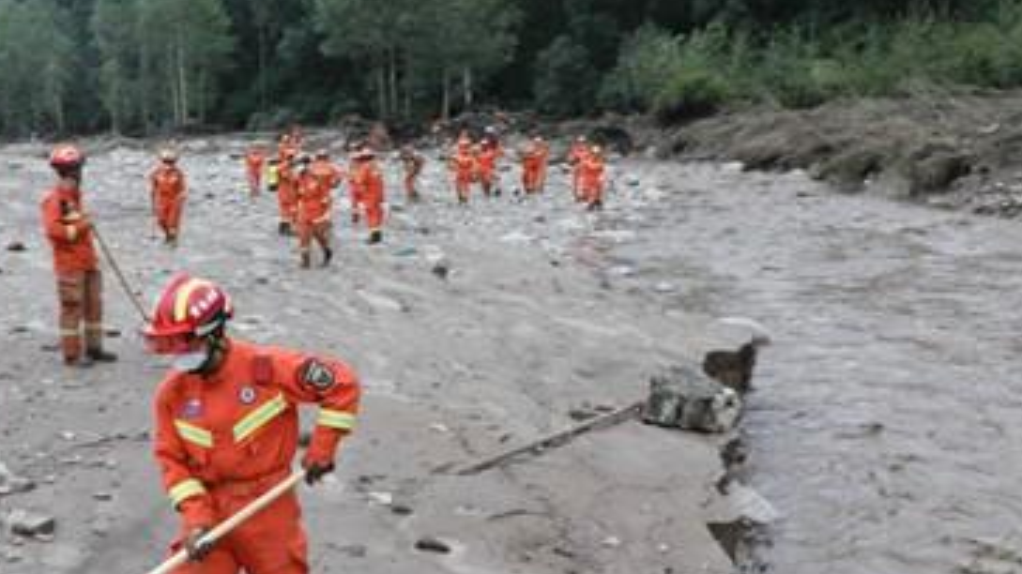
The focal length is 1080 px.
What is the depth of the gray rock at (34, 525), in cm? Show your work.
Edges: (6, 518), (55, 528)
Real size: about 28.0 cm
Size in the image = sqrt((55 - 6)^2 + (528 - 518)^2) = 50 px
Depth = focal length * real size / size in the image = 1080 * 28.0 / 50 = 604.8 cm
